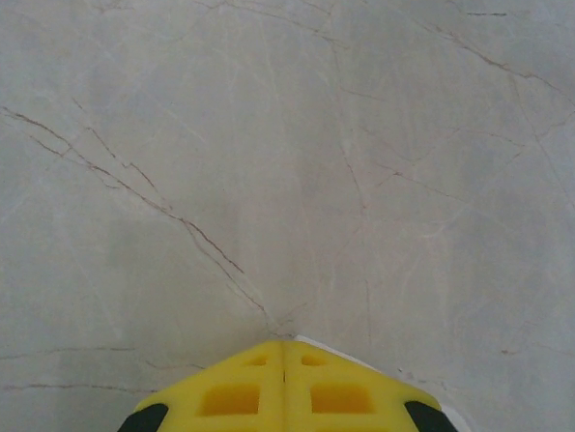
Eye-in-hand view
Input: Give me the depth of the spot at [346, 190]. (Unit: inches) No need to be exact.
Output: 4 in
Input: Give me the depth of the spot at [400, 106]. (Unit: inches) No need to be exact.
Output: 4 in
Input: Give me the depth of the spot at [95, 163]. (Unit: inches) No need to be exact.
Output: 3 in
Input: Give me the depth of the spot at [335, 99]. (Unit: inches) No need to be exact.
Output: 4 in
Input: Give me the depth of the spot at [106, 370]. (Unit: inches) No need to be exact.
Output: 3 in
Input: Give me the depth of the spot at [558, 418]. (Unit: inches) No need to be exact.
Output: 5 in
